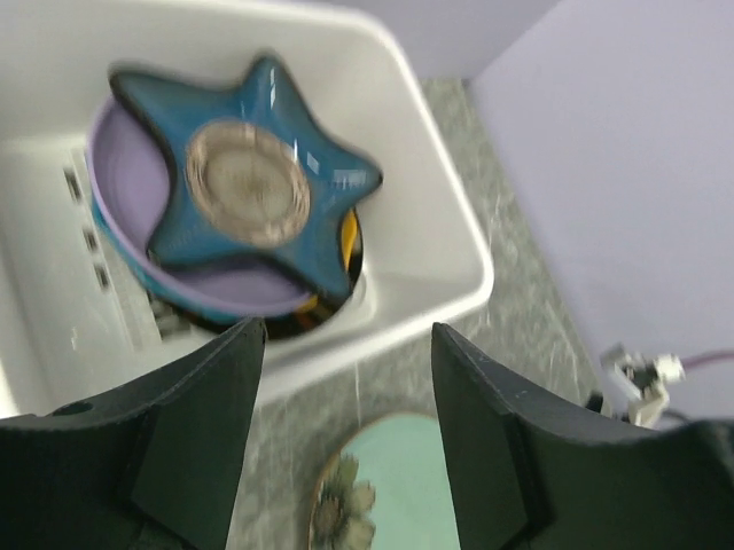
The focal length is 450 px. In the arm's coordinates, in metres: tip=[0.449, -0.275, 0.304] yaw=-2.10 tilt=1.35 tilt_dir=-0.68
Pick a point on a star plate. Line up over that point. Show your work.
Star plate: at (243, 186)
Spot straight below the gripper: (182, 414)
Gap right in the picture ≈ -0.001 m
Gap up in the picture ≈ 0.162 m
Picture right, in the arm's axes = (cos(yaw), sin(yaw)) = (cos(-2.10), sin(-2.10)) = (-0.505, -0.863)
Picture up, in the arm's axes = (-sin(yaw), cos(yaw)) = (0.863, -0.505)
Move = gap right · picture right + gap up · picture up = -0.001 · (-0.505, -0.863) + 0.162 · (0.863, -0.505) = (0.140, -0.081) m
Goal = tip + move = (0.449, -0.275) + (0.140, -0.081) = (0.589, -0.356) m
Distance to move = √(0.140² + (-0.081)²) = 0.162 m
Lined up to begin with (within 0.02 m)? 0.162 ≥ 0.02, so no
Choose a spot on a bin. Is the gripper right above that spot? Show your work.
Bin: at (427, 215)
Spot straight below the gripper: (182, 414)
Gap right in the picture ≈ 0.165 m
Gap up in the picture ≈ 0.180 m
Picture right, in the arm's axes = (cos(yaw), sin(yaw)) = (cos(-2.10), sin(-2.10)) = (-0.505, -0.863)
Picture up, in the arm's axes = (-sin(yaw), cos(yaw)) = (0.863, -0.505)
Move = gap right · picture right + gap up · picture up = 0.165 · (-0.505, -0.863) + 0.180 · (0.863, -0.505) = (0.072, -0.233) m
Goal = tip + move = (0.449, -0.275) + (0.072, -0.233) = (0.521, -0.508) m
Distance to move = √(0.072² + (-0.233)²) = 0.244 m
Lined up (within 0.02 m)? 0.244 ≥ 0.02, so no
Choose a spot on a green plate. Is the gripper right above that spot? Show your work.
Green plate: at (392, 484)
Spot straight below the gripper: (182, 414)
Gap right in the picture ≈ 0.196 m
Gap up in the picture ≈ -0.050 m
Picture right, in the arm's axes = (cos(yaw), sin(yaw)) = (cos(-2.10), sin(-2.10)) = (-0.505, -0.863)
Picture up, in the arm's axes = (-sin(yaw), cos(yaw)) = (0.863, -0.505)
Move = gap right · picture right + gap up · picture up = 0.196 · (-0.505, -0.863) + (-0.050) · (0.863, -0.505) = (-0.142, -0.144) m
Goal = tip + move = (0.449, -0.275) + (-0.142, -0.144) = (0.307, -0.419) m
Distance to move = √((-0.142)² + (-0.144)²) = 0.202 m
Lined up (within 0.02 m)? 0.202 ≥ 0.02, so no
